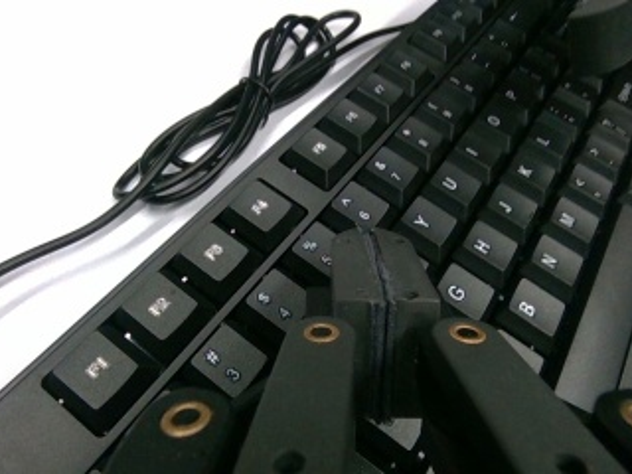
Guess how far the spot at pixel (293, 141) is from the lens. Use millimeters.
About 141 mm.
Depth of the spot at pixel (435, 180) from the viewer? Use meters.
About 0.137 m.
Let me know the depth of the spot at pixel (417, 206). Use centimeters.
About 13.0 cm.
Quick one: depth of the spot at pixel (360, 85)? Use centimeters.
About 15.4 cm.
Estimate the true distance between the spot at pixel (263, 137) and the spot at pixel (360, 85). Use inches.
About 1.6 in.
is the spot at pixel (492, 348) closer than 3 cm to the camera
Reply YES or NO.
NO.
